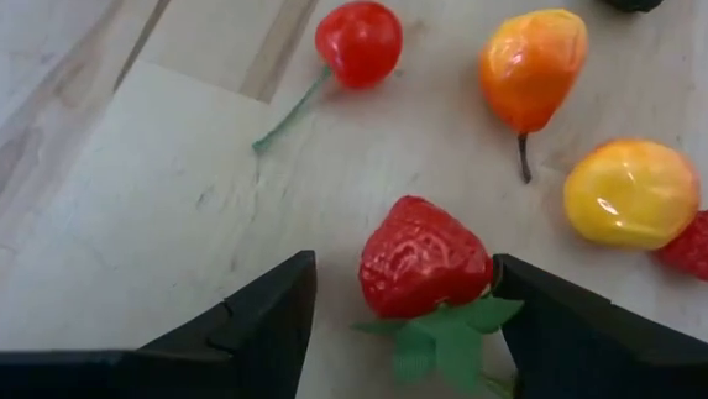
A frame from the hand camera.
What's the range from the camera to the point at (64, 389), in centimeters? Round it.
The depth of the point at (64, 389) is 4 cm.
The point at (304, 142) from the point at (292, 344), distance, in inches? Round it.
A straight line from the point at (304, 142) to the point at (292, 344) would be 2 in long.
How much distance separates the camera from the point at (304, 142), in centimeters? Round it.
From the lens, the point at (304, 142) is about 12 cm away.
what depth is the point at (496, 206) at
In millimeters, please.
The point at (496, 206) has a depth from the camera of 120 mm.
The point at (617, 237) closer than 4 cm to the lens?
no
